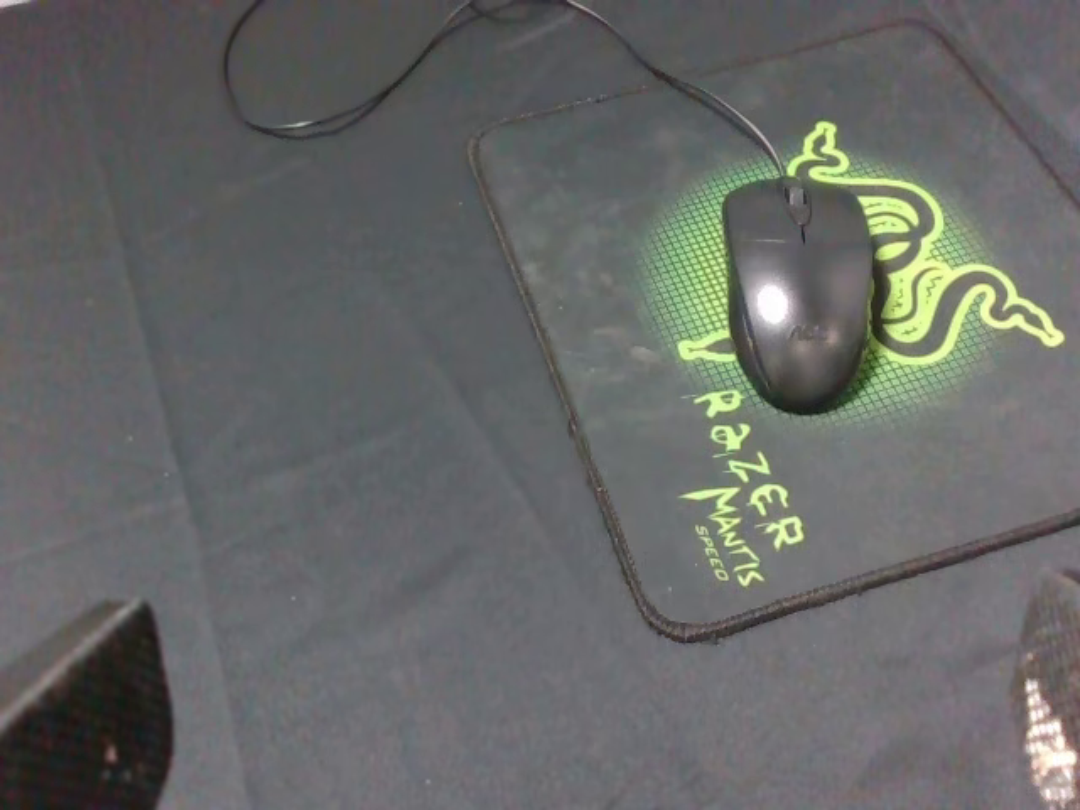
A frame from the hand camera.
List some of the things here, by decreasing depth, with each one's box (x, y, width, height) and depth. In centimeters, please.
black computer mouse: [722, 177, 152, 236], 40.2 cm
black mouse pad: [471, 25, 609, 616], 39.4 cm

